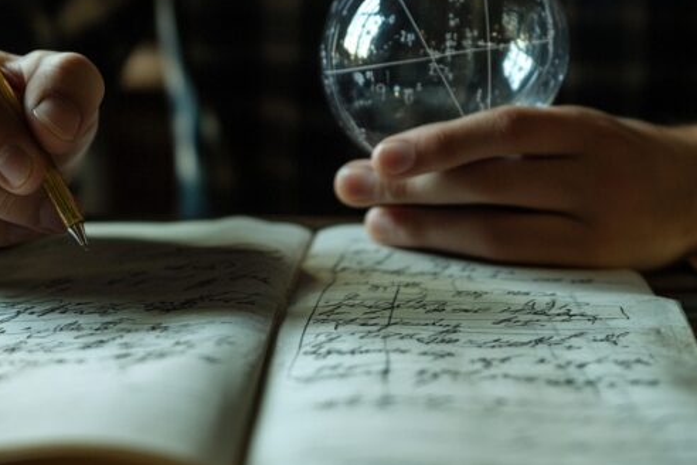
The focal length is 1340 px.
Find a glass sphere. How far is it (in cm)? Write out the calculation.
Position in the image: (441, 37)
Edges: (322, 68), (560, 3)
Apparent size = sqrt((560 - 322)^2 + (68 - 3)^2) = 247 px
True size ≈ 9.0 cm
Distance from the camera = focal length * true size / apparent size = 1340 * 9.0 / 247 = 48.8 cm
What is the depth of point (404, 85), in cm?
48.8
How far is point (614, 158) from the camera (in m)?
0.517
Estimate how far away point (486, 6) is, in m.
0.481
